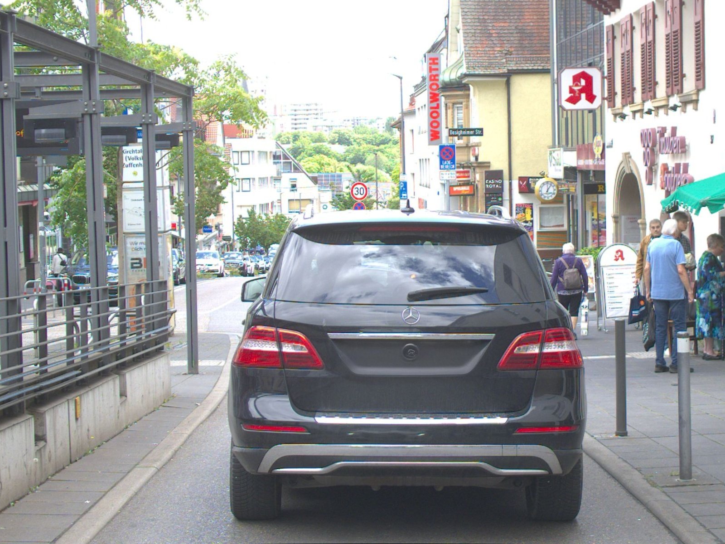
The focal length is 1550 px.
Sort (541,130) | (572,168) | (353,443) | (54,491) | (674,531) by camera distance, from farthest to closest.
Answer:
(541,130) > (572,168) > (54,491) > (674,531) > (353,443)

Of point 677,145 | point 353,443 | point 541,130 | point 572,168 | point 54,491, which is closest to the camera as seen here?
point 353,443

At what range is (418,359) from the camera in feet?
25.3

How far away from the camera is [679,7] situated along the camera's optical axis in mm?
24238

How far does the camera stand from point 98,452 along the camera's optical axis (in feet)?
36.2

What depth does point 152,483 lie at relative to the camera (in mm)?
9952

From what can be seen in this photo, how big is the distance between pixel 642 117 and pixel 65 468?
18.7 meters

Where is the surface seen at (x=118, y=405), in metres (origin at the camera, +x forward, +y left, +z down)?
(11.89, 1.87, 1.01)

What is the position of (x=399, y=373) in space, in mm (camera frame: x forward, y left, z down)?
(7766, -185, 506)

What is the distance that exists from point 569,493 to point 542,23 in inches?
1968

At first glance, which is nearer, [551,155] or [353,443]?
[353,443]

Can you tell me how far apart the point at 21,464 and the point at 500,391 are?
2.95 m

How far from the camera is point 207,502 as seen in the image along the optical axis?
9.32 metres

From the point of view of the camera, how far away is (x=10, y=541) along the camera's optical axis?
7.94 m

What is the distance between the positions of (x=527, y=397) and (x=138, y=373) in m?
6.05

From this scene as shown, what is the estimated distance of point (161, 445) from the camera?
12.0 metres

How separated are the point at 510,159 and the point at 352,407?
160 feet

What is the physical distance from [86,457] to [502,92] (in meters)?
46.3

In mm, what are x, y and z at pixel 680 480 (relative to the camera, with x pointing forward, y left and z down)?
(9891, -2028, 1319)

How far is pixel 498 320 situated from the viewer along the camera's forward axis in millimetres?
7632

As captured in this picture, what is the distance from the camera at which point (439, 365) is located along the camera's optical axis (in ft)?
25.4

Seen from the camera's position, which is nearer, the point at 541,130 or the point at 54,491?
the point at 54,491

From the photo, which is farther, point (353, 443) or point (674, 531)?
point (674, 531)
